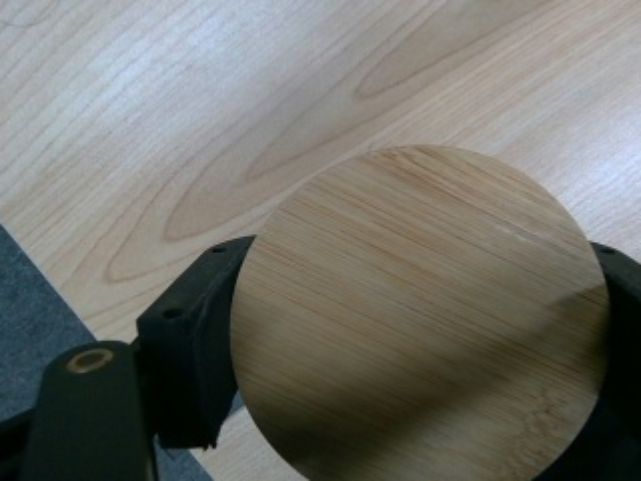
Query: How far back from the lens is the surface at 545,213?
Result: Roughly 6.9 cm from the viewpoint.
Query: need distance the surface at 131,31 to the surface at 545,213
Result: Looks like 15.3 cm.
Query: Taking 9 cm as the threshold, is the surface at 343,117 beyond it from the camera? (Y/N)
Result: Y.
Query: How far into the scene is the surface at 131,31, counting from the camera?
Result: That's 15.8 cm.
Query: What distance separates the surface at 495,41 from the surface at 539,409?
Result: Just about 12.7 cm.
